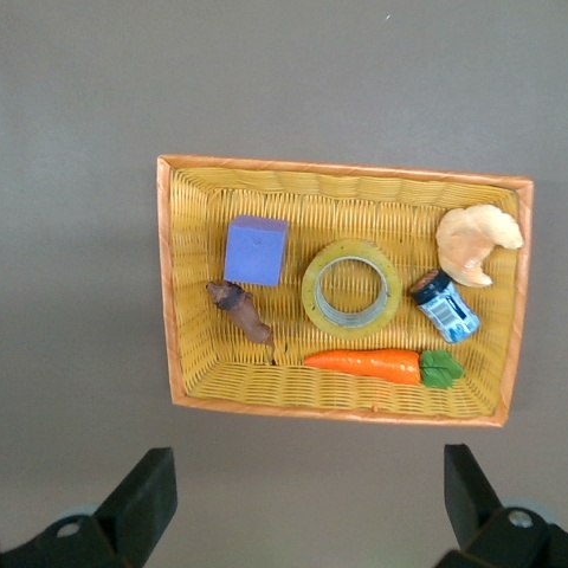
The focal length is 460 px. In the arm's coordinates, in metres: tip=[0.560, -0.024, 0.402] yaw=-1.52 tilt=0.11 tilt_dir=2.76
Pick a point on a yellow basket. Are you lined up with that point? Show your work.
Yellow basket: at (329, 201)
Where the gripper would land: (343, 266)
Error right in the image ≈ -0.015 m
Error up in the image ≈ 0.076 m
Image right, in the arm's axes = (cos(yaw), sin(yaw)) = (cos(-1.52), sin(-1.52)) = (0.051, -0.999)
Image up, in the arm's axes = (-sin(yaw), cos(yaw)) = (0.999, 0.051)
Move = error right × image right + error up × image up = -0.015 × (0.051, -0.999) + 0.076 × (0.999, 0.051) = (0.075, 0.019) m
New position = tip + move = (0.560, -0.024) + (0.075, 0.019) = (0.635, -0.005) m
Length of the move = √(0.075² + 0.019²) = 0.077 m
Lined up (within 0.02 m)? 0.077 ≥ 0.02, so no
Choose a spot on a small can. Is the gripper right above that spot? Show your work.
Small can: at (434, 292)
Where the gripper would land: (343, 266)
Error right in the image ≈ 0.104 m
Error up in the image ≈ -0.025 m
Image right, in the arm's axes = (cos(yaw), sin(yaw)) = (cos(-1.52), sin(-1.52)) = (0.051, -0.999)
Image up, in the arm's axes = (-sin(yaw), cos(yaw)) = (0.999, 0.051)
Move = error right × image right + error up × image up = 0.104 × (0.051, -0.999) + (-0.025) × (0.999, 0.051) = (-0.020, -0.105) m
New position = tip + move = (0.560, -0.024) + (-0.020, -0.105) = (0.540, -0.129) m
Length of the move = √((-0.020)² + (-0.105)²) = 0.107 m
Lined up (within 0.02 m)? 0.107 ≥ 0.02, so no
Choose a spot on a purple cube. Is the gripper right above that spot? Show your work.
Purple cube: at (256, 247)
Where the gripper would land: (343, 266)
Error right in the image ≈ -0.092 m
Error up in the image ≈ 0.030 m
Image right, in the arm's axes = (cos(yaw), sin(yaw)) = (cos(-1.52), sin(-1.52)) = (0.051, -0.999)
Image up, in the arm's axes = (-sin(yaw), cos(yaw)) = (0.999, 0.051)
Move = error right × image right + error up × image up = -0.092 × (0.051, -0.999) + 0.030 × (0.999, 0.051) = (0.025, 0.093) m
New position = tip + move = (0.560, -0.024) + (0.025, 0.093) = (0.585, 0.069) m
Length of the move = √(0.025² + 0.093²) = 0.096 m
Lined up (within 0.02 m)? 0.096 ≥ 0.02, so no
